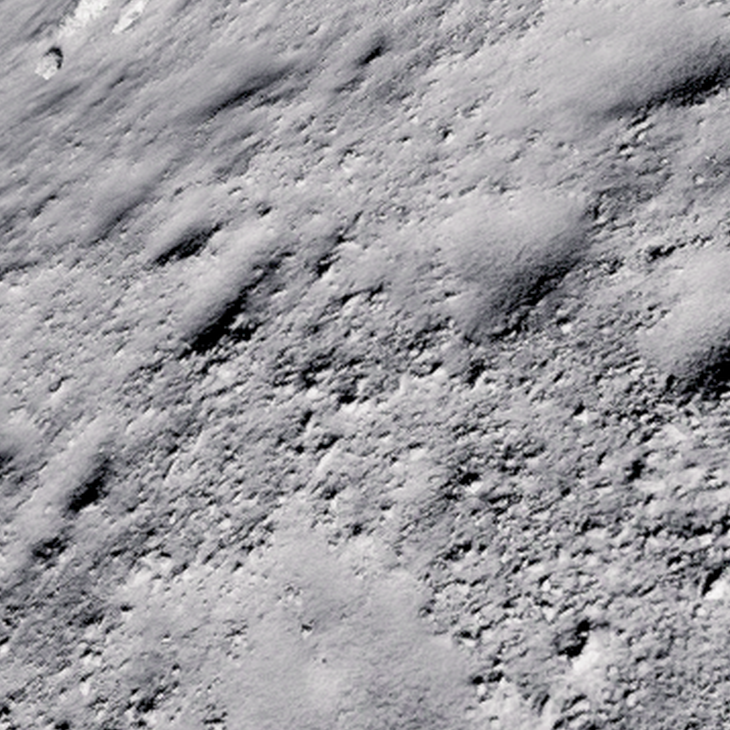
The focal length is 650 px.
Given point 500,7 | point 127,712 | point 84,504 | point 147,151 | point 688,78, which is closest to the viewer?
point 127,712

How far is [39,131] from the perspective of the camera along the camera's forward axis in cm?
824

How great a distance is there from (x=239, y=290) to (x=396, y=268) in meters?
1.26

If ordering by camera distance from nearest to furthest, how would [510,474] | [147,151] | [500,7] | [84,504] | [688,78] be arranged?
[510,474] → [688,78] → [84,504] → [500,7] → [147,151]

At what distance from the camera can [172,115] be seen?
22.0ft

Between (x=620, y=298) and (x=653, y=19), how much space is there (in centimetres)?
228

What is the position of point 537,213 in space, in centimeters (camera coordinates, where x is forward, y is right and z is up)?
(391, 106, 95)

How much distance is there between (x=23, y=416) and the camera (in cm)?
516

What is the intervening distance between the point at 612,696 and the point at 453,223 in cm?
267

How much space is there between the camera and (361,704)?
10.2ft

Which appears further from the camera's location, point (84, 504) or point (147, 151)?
point (147, 151)

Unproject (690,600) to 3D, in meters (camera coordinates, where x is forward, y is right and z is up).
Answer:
(2.71, 1.29, -0.91)

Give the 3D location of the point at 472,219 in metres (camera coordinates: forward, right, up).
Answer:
(4.11, 0.70, 0.96)

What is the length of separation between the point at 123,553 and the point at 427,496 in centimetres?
194

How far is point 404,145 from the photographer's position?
4.72 metres

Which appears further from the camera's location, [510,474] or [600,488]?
[510,474]

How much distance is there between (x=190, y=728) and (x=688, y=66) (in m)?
4.67

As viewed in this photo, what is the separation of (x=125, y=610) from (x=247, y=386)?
1.43m

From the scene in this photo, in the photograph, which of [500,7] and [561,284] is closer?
[561,284]

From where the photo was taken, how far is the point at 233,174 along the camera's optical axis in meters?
5.52

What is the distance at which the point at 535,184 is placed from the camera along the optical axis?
4.02m

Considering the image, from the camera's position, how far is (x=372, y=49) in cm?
556

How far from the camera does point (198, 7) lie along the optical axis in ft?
25.9
